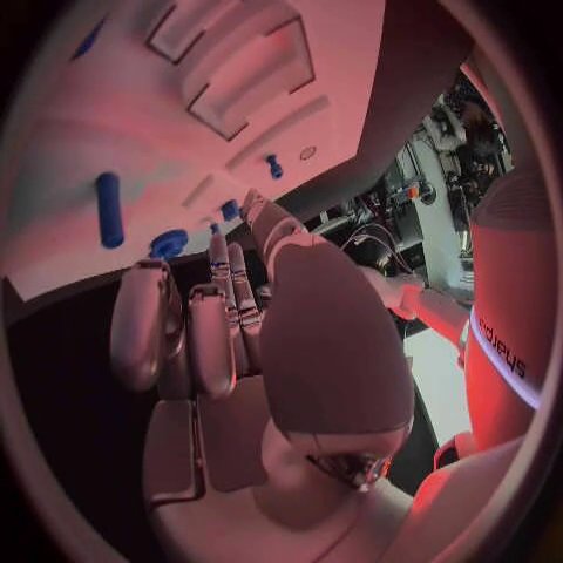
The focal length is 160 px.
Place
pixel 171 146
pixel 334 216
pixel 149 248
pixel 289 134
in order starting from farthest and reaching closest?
pixel 334 216 → pixel 149 248 → pixel 289 134 → pixel 171 146

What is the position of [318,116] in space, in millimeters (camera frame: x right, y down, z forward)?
(38, -125, 115)

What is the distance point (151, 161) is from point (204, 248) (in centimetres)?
27.3

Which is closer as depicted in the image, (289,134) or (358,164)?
(289,134)

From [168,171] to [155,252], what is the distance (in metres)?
0.14

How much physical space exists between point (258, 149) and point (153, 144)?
9.2cm

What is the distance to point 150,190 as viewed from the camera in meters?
0.11

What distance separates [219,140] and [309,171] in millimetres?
161

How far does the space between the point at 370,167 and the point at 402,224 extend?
126.8 centimetres

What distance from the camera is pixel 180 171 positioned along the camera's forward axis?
111mm

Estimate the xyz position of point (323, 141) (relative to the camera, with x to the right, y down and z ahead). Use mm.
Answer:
(55, -136, 158)

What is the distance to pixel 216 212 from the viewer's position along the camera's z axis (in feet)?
0.70

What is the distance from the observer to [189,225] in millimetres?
211

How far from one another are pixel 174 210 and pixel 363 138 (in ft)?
0.90

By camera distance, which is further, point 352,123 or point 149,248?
point 149,248

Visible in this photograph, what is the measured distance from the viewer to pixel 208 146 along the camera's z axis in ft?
0.34

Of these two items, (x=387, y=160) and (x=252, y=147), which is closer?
(x=252, y=147)

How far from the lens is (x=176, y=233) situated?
0.20 meters

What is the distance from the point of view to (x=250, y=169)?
0.512 feet

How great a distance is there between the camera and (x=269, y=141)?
0.408ft

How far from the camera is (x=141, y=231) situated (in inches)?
5.83

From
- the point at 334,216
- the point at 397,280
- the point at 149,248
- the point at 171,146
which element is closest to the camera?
the point at 171,146

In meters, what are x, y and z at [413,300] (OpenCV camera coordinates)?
(0.451, 0.051, 0.408)
